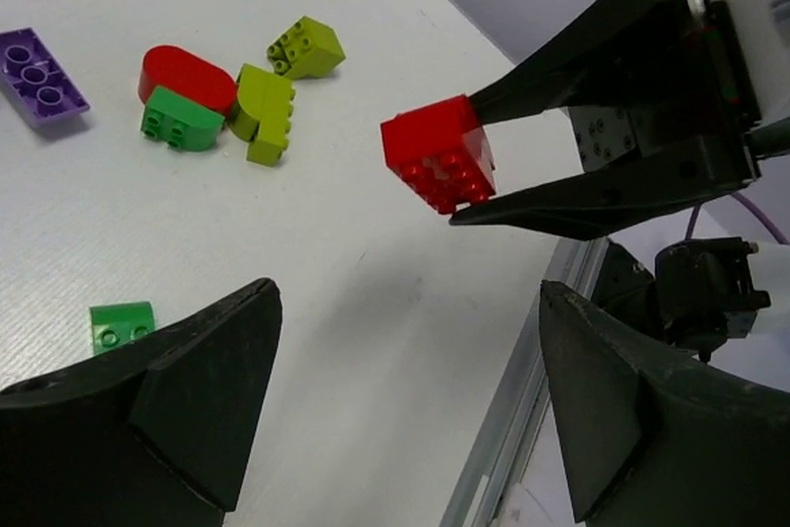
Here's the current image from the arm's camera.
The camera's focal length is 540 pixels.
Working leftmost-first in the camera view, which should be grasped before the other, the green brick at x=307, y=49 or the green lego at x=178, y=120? The green lego.
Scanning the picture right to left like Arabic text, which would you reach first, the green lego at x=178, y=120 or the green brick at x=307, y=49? The green brick.
